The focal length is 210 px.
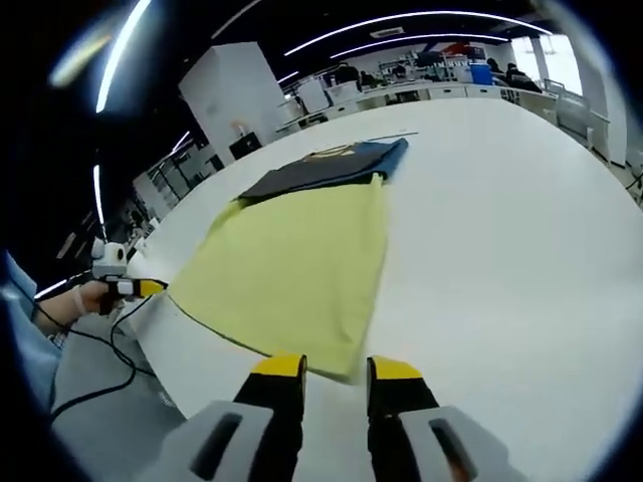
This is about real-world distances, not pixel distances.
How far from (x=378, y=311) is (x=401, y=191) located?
161 mm

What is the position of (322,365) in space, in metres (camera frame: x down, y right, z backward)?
(0.072, -0.007, -0.126)

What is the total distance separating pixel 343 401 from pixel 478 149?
1.243ft

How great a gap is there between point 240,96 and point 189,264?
9.600ft

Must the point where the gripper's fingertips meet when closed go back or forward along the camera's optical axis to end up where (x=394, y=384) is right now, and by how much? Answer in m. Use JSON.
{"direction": "back", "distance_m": 0.055}

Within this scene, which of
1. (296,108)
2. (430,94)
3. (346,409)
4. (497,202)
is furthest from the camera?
(296,108)

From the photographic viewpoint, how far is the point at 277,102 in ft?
8.440

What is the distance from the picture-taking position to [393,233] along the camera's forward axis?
188 millimetres

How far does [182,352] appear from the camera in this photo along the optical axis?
18.8cm

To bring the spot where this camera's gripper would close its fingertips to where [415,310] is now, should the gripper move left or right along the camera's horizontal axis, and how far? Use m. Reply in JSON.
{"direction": "right", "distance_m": 0.042}

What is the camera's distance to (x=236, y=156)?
7.942 ft

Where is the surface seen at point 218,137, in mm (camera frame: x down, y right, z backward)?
(-1764, -1697, -2466)

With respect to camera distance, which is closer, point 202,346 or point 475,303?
point 475,303

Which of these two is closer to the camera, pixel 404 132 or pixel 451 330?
pixel 451 330

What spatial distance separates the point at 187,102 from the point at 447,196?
3.912 meters

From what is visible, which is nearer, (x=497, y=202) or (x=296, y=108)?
(x=497, y=202)

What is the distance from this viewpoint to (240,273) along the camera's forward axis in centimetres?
23.3

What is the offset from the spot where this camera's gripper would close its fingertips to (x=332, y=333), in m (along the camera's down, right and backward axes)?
(-0.001, -0.011, -0.011)

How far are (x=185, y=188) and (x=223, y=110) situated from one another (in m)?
3.418

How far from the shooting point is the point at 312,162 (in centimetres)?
39.9

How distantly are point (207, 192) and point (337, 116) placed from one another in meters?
1.789

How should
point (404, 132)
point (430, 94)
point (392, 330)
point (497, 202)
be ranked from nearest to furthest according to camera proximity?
point (392, 330) < point (497, 202) < point (404, 132) < point (430, 94)

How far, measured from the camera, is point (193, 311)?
22.9cm

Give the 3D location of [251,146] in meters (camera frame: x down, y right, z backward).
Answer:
(-1.395, -1.030, -2.309)

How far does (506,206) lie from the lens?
0.153 metres

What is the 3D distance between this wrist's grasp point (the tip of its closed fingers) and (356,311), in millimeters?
23

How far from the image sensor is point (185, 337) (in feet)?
0.668
